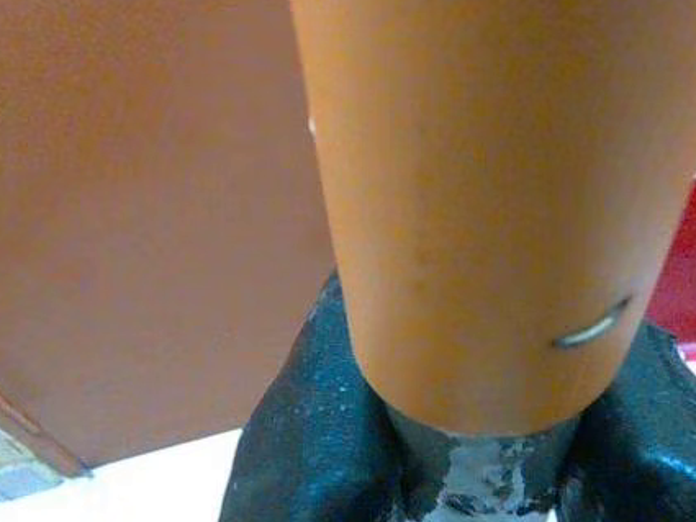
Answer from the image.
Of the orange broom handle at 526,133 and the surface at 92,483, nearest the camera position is the orange broom handle at 526,133.
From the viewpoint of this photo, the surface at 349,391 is 6.5 cm away.
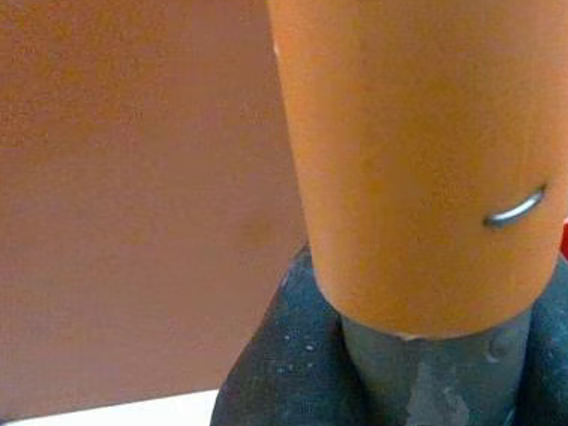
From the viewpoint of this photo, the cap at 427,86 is 5.0 cm away.
